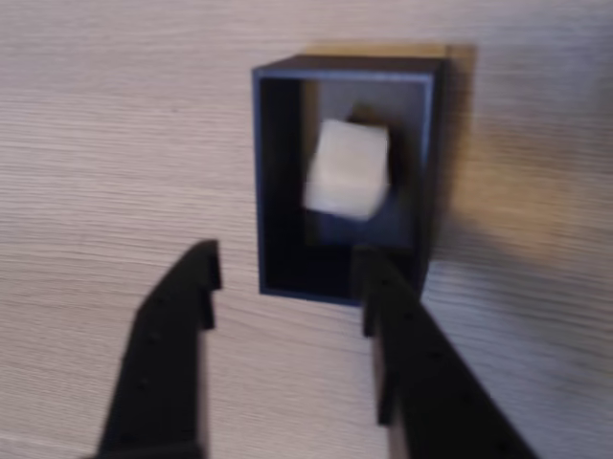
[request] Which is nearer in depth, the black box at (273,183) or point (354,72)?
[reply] Should be point (354,72).
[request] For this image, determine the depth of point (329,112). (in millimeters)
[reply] It's about 153 millimeters away.
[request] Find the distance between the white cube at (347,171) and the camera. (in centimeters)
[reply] It's 13.4 centimeters away.
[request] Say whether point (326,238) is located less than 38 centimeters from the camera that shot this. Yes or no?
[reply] yes
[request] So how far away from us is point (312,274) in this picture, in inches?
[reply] Depth: 6.1 inches.
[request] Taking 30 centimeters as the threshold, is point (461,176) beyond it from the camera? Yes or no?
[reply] no
